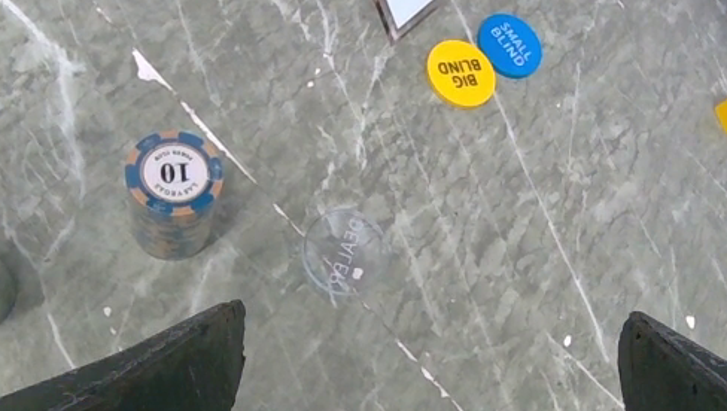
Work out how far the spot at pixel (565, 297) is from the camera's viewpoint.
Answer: Approx. 0.405 meters.
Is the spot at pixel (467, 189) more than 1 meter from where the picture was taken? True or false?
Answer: False.
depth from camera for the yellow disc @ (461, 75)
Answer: Approx. 0.437 meters.
